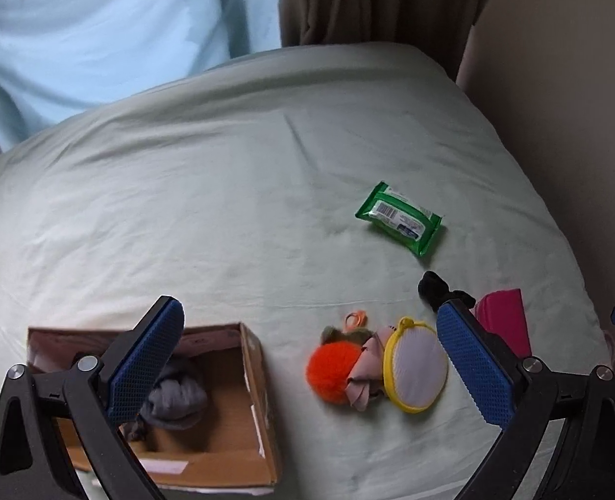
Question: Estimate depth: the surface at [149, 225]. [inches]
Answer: About 17.5 in.

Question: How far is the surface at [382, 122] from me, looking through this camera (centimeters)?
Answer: About 52.4 cm.

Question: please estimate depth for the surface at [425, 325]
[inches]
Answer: About 13.3 in.

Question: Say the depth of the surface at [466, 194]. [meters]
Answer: About 0.452 m.

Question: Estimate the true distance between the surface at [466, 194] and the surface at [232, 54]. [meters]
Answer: About 0.746 m.

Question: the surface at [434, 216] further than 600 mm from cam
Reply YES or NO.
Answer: NO.

